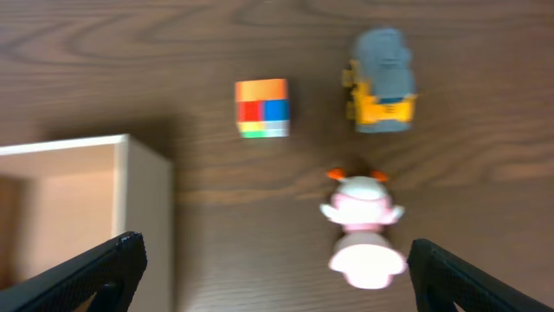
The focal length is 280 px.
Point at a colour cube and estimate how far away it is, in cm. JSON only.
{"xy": [260, 94], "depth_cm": 30.1}
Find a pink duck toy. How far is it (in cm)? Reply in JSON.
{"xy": [366, 260], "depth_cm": 24.6}
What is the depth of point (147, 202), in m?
0.27
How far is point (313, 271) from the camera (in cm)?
29.7
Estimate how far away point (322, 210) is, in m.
0.31
